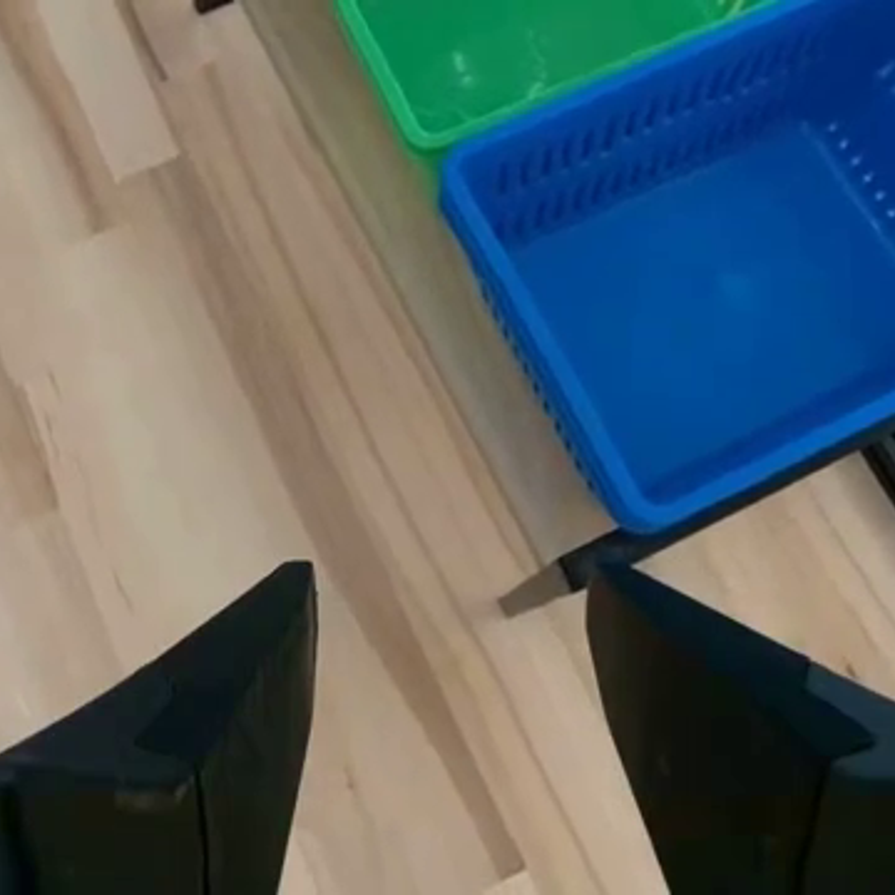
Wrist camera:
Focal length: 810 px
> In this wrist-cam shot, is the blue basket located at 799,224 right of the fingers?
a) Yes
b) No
a) Yes
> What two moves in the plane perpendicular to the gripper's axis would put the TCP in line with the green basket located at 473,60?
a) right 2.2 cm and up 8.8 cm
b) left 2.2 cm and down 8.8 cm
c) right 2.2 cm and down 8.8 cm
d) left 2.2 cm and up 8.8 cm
a) right 2.2 cm and up 8.8 cm
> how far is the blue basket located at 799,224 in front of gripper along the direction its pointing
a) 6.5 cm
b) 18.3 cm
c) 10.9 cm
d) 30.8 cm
b) 18.3 cm
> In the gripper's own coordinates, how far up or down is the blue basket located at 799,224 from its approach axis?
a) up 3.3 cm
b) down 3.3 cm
a) up 3.3 cm
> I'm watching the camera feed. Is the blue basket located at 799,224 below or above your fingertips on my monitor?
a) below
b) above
b) above
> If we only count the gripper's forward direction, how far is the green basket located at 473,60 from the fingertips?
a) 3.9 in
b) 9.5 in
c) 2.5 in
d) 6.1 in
b) 9.5 in
